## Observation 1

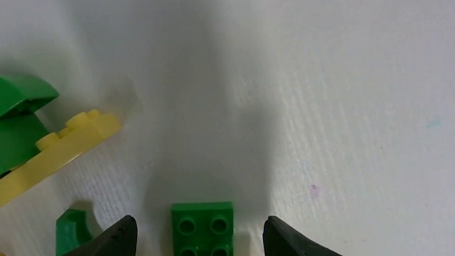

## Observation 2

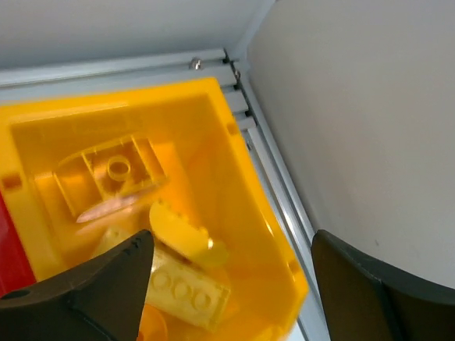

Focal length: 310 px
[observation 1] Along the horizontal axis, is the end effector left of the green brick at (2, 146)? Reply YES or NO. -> NO
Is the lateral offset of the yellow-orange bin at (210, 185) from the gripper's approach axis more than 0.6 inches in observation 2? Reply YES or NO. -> YES
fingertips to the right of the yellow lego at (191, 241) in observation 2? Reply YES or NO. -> YES
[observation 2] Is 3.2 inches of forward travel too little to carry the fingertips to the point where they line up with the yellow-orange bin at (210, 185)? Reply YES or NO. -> NO
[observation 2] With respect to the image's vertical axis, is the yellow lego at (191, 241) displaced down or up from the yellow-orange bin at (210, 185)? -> down
